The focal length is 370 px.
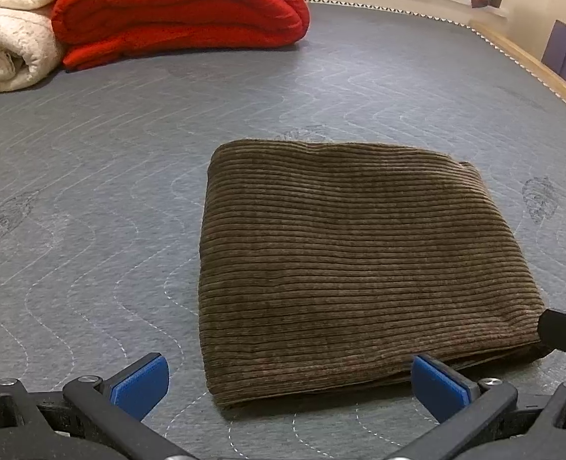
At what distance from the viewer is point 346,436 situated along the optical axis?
0.855 ft

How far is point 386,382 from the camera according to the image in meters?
0.258

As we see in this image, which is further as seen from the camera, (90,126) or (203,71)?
(203,71)

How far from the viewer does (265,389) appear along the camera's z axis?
9.73 inches

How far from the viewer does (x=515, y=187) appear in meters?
0.522

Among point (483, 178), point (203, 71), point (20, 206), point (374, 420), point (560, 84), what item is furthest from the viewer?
point (560, 84)

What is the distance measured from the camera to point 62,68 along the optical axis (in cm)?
75.1

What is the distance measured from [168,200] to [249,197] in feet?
0.495

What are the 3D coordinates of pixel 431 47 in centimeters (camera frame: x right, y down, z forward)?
(45.0, -58.2, 100.0)

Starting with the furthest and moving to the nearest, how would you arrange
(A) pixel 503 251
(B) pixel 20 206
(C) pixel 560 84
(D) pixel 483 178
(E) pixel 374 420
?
(C) pixel 560 84 > (D) pixel 483 178 > (B) pixel 20 206 > (A) pixel 503 251 > (E) pixel 374 420

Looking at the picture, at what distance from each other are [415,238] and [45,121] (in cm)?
64.4

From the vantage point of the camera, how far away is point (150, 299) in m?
0.339

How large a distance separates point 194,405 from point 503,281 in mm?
296

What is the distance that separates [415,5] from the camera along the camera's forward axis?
1293 mm

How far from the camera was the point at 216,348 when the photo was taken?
26.2cm

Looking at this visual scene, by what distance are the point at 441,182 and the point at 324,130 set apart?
9.69 inches

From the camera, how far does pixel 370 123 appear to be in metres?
0.599

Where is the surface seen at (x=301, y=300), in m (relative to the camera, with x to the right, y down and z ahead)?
(0.014, 0.053, 0.279)

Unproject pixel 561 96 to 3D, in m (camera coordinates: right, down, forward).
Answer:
(0.906, -0.474, 0.925)

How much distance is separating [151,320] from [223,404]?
0.113 metres

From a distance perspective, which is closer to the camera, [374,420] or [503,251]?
[374,420]

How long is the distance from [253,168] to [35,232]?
28.5cm

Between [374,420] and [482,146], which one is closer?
[374,420]
